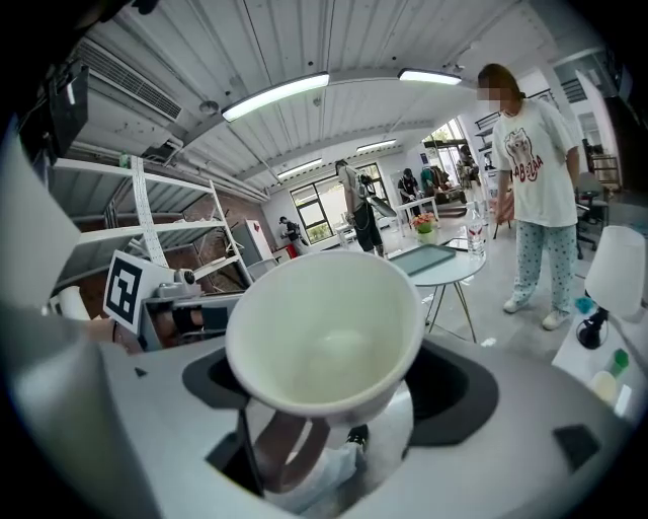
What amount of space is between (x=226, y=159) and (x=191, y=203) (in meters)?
1.56

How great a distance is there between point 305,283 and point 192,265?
2248mm

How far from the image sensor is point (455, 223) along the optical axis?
284.1 cm

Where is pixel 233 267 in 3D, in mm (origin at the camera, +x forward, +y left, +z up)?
(2374, 1599, -126)

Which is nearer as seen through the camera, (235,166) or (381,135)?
(235,166)

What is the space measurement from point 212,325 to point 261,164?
13.317 ft

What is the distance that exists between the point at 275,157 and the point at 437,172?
5244 mm

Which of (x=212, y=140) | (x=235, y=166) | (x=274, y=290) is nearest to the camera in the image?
(x=274, y=290)

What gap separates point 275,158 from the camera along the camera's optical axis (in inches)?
122.92

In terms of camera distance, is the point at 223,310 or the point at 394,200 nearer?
the point at 223,310

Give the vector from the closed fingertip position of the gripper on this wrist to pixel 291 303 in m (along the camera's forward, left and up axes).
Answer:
(0.001, 0.019, 0.021)

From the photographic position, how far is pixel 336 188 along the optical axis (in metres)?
4.68

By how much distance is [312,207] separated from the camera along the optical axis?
487.5 cm

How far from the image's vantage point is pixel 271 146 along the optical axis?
2.65m

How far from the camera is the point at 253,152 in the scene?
2.55 metres

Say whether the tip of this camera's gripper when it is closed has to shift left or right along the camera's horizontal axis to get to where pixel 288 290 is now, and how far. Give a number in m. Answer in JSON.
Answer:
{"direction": "left", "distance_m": 0.021}

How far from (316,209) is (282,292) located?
16.660 feet

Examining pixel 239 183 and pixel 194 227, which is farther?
pixel 239 183

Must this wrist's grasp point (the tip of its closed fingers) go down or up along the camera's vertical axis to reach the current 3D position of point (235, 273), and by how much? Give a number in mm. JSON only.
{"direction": "down", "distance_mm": 175}

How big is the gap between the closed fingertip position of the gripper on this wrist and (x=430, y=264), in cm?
65.7

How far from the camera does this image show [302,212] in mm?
4918

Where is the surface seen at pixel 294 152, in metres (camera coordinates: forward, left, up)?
(3.106, 0.774, 2.486)

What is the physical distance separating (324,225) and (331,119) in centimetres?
308.3

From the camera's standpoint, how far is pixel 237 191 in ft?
10.37

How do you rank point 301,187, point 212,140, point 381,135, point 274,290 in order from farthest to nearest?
point 301,187 > point 381,135 > point 212,140 > point 274,290

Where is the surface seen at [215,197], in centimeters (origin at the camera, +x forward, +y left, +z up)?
(150.6, 132.5, 73.8)

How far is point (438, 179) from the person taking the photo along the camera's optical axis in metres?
4.32
